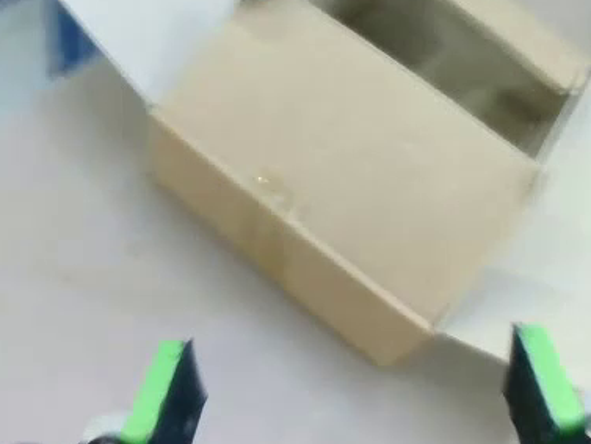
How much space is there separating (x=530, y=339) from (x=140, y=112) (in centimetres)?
44.8

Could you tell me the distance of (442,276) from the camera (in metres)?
0.348

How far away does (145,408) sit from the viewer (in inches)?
4.54

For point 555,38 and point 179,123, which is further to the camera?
point 555,38

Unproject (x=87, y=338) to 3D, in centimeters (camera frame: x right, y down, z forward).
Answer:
(-15.7, 8.9, 40.5)

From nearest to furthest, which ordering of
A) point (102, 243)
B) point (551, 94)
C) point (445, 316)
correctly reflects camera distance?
1. point (445, 316)
2. point (102, 243)
3. point (551, 94)

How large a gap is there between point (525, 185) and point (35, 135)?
0.405 metres

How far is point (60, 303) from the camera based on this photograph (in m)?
0.412

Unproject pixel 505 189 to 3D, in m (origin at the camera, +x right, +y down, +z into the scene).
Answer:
(0.130, -0.019, 0.337)

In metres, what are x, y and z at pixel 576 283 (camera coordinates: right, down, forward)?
(0.195, 0.046, 0.363)

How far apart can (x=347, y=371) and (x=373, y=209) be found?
0.148 m

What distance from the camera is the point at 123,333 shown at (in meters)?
0.413

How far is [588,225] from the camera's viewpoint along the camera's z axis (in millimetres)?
393

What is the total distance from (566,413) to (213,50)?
339 millimetres

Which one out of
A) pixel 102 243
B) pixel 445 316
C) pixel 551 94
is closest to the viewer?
pixel 445 316

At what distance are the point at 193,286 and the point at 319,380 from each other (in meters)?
0.122

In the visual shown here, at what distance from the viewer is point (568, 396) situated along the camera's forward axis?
10.5 centimetres

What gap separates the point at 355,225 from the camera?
359 mm

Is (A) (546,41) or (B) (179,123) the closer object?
(B) (179,123)

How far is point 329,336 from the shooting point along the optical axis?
44.5 cm

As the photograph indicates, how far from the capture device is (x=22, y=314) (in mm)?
401

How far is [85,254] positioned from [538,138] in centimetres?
46.7
